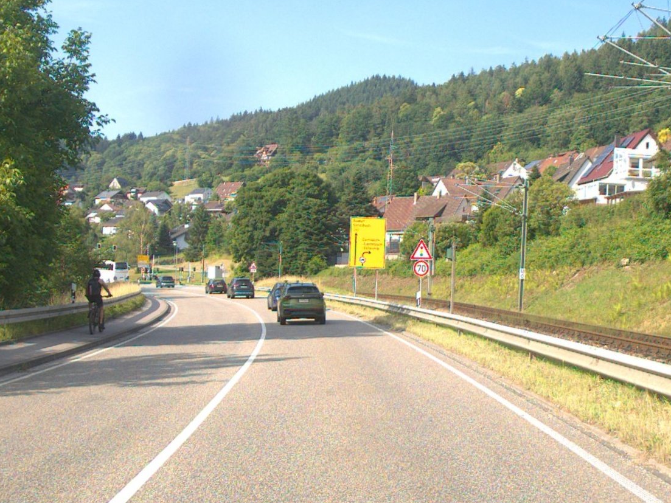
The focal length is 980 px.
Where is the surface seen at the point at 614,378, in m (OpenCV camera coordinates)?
(3.24, 1.41, 11.31)

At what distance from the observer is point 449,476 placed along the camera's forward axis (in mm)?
7517

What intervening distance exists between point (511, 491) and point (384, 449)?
6.54 ft

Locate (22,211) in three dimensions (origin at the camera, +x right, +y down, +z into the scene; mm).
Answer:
(-7728, -931, 24545)

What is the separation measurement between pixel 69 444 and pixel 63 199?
895 inches

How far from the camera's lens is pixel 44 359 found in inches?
783

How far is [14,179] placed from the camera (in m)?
24.8

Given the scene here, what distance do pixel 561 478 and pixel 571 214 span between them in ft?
243

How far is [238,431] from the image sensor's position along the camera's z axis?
9.80 metres

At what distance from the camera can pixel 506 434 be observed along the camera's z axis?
9.53 m

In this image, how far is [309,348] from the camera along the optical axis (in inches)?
852

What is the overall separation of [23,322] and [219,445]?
57.4 feet

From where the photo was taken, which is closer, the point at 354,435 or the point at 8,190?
the point at 354,435

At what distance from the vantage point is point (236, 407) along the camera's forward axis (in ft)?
38.2

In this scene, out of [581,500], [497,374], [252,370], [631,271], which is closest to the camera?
[581,500]

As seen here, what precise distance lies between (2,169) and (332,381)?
13278mm

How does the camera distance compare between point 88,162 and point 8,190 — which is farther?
point 88,162

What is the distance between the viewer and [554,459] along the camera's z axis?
8233 mm

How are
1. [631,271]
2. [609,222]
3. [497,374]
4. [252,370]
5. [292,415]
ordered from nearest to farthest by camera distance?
[292,415]
[497,374]
[252,370]
[631,271]
[609,222]

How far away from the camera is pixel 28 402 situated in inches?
488

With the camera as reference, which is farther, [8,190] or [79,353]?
[8,190]

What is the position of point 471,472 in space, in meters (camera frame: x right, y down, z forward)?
(1.07, 1.65, 7.60)

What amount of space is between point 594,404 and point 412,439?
8.00ft
